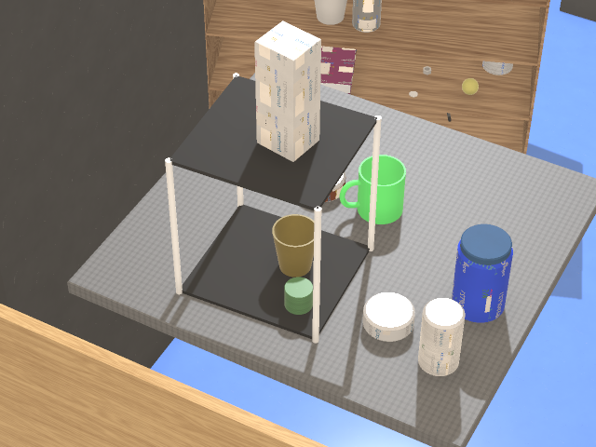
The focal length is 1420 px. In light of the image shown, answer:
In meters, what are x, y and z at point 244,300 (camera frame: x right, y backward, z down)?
(-0.090, -2.378, 0.129)

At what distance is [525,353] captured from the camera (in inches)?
128.01

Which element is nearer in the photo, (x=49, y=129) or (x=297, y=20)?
(x=49, y=129)

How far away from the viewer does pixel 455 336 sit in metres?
2.207

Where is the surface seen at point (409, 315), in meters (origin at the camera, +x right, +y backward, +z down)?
(0.182, -2.318, 0.150)

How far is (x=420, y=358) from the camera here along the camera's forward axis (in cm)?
227.0

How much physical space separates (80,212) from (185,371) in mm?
665

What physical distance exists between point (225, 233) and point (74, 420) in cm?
58.6

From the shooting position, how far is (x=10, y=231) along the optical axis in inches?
97.11

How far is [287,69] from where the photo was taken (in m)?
2.068

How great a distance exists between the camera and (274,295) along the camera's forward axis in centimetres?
238.6

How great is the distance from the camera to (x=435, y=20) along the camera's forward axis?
3331 millimetres

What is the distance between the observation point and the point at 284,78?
2.084 meters

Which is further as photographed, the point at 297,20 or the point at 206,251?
the point at 297,20

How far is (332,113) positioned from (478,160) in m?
0.467

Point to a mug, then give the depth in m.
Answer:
(386, 189), 2.459 m

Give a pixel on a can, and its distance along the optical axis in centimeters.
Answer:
(388, 317), 231.5 centimeters

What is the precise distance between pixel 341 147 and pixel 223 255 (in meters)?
0.356

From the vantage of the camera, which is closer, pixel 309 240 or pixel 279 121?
pixel 279 121
